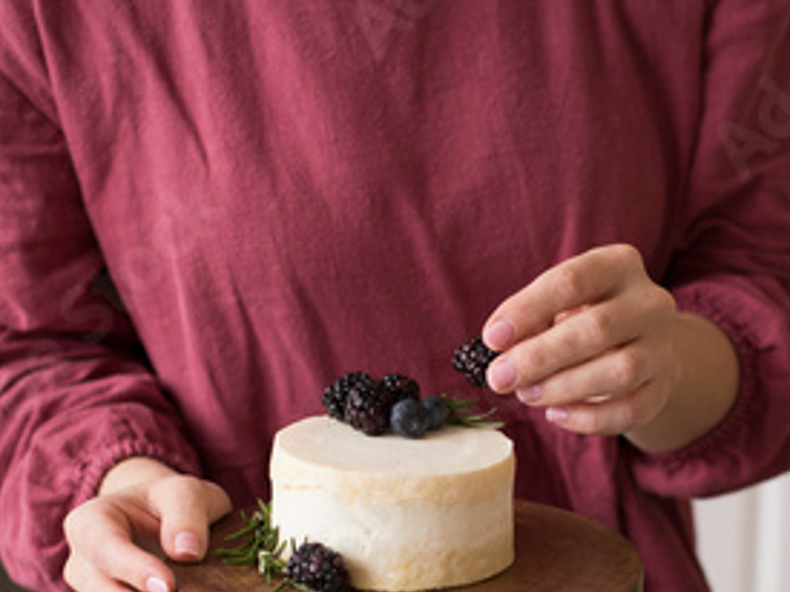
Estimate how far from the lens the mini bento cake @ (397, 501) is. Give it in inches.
Roughly 54.9 in.
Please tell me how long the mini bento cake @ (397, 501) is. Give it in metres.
Roughly 0.129 m.
